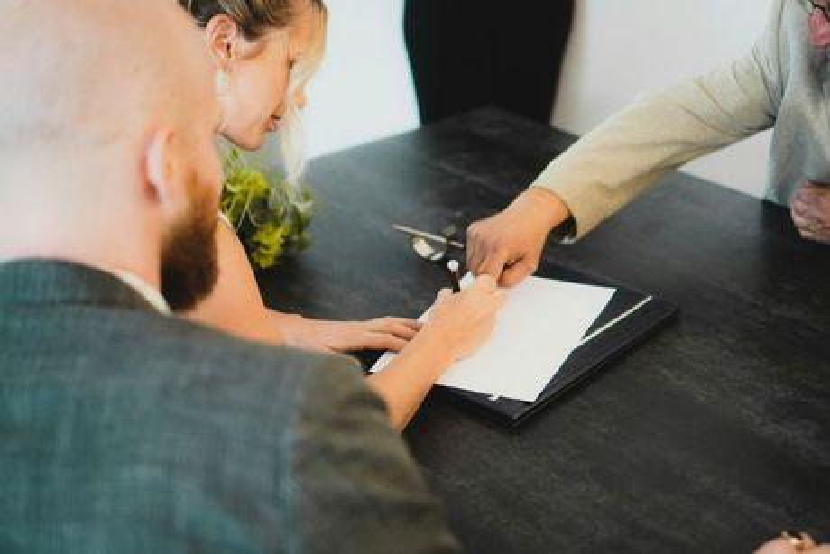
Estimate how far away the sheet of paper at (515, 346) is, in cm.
125.5
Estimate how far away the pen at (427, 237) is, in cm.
152.9
